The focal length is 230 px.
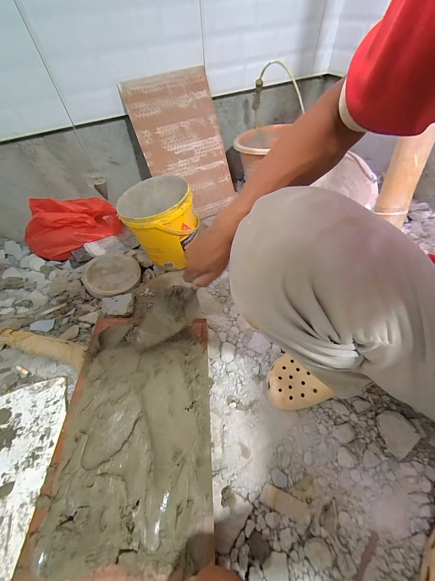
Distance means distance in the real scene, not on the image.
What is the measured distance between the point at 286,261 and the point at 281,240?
0.045ft

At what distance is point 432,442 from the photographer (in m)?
0.410

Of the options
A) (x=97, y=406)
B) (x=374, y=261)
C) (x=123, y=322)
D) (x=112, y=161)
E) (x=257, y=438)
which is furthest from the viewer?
(x=112, y=161)

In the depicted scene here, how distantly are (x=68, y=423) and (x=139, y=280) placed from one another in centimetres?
37.1

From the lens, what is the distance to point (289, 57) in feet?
2.520

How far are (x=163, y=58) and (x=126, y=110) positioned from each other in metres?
0.174

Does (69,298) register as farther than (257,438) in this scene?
Yes

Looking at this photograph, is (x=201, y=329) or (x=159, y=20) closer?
(x=201, y=329)

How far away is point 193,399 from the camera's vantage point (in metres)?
0.428

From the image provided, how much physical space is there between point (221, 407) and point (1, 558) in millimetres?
349

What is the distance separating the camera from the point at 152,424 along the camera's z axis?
0.398 metres

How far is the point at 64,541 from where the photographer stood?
10.94 inches

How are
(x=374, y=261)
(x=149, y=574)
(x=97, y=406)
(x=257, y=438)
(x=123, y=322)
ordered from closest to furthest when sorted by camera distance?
(x=374, y=261), (x=149, y=574), (x=97, y=406), (x=257, y=438), (x=123, y=322)

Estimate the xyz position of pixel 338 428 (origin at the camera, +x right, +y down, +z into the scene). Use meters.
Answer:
(0.236, 0.268, 0.443)

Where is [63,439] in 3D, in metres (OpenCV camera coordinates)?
(-0.254, 0.245, 0.376)

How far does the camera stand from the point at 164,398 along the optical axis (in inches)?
16.66

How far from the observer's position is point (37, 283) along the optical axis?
68.5 cm

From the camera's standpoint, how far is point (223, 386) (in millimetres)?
480

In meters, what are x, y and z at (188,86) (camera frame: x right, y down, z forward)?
(-0.085, -0.597, 0.666)

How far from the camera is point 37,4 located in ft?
1.601

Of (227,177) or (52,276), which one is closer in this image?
(52,276)

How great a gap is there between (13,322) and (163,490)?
20.16 inches

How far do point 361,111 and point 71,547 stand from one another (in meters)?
0.596
